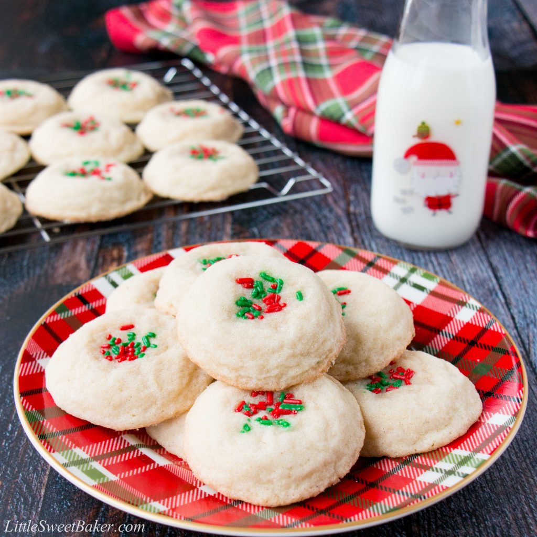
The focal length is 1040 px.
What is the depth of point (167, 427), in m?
0.42
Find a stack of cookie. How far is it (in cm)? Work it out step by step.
Position in the image: (261, 371)
Opposite edges: (58, 348), (480, 403)
Size in the image = √((480 - 58)² + (403 - 348)²) = 426 px
True size ≈ 16.8 cm
Distance = focal length × true size / size in the image = 1040 × 16.8 / 426 = 41.0 cm
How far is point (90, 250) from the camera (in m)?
0.61
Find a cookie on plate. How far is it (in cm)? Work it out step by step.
Position in the image: (272, 441)
Opposite edges: (184, 447), (363, 432)
Size in the image = √((363 - 184)² + (447 - 432)²) = 180 px
True size ≈ 6.7 cm
Distance = focal length × true size / size in the image = 1040 × 6.7 / 180 = 38.7 cm
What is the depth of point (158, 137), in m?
0.70
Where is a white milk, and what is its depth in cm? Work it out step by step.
Position in the image: (450, 149)
Opposite edges: (422, 247), (442, 44)
Size in the image = √((442 - 422)² + (247 - 44)²) = 204 px
True size ≈ 10.8 cm
Distance = focal length × true size / size in the image = 1040 × 10.8 / 204 = 55.1 cm
